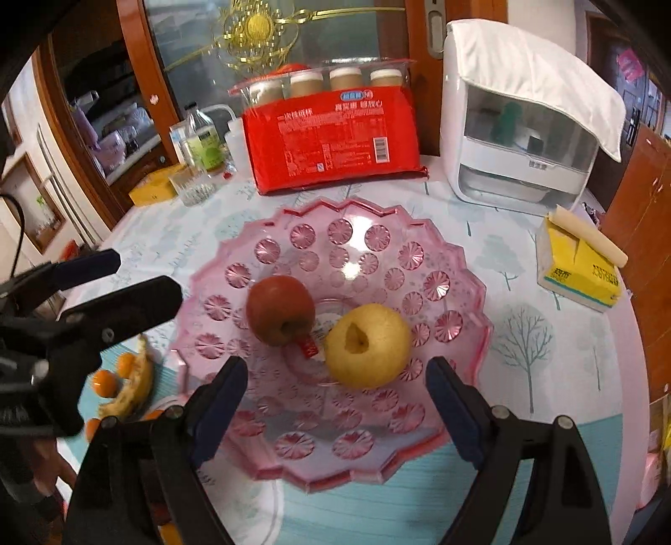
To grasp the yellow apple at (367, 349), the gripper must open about seven centimetres.
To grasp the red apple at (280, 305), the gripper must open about six centimetres.
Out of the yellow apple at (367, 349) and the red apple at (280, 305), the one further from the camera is the red apple.
